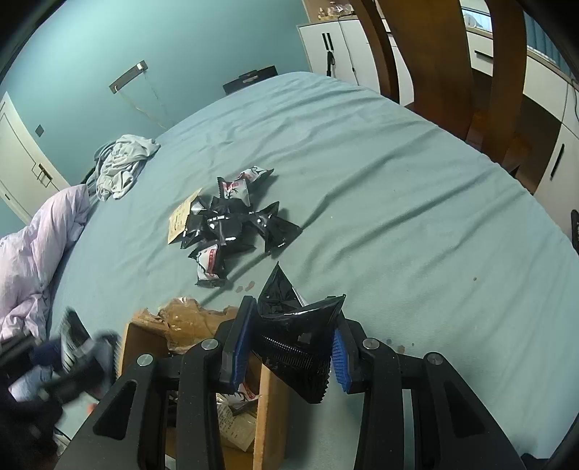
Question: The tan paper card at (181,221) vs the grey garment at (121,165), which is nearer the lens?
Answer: tan paper card

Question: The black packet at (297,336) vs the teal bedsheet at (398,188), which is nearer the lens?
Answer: black packet

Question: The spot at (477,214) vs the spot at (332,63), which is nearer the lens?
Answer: spot at (477,214)

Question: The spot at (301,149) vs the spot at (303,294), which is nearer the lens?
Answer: spot at (303,294)

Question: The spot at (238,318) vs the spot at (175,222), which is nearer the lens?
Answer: spot at (238,318)

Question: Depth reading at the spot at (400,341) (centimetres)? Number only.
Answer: 18.4

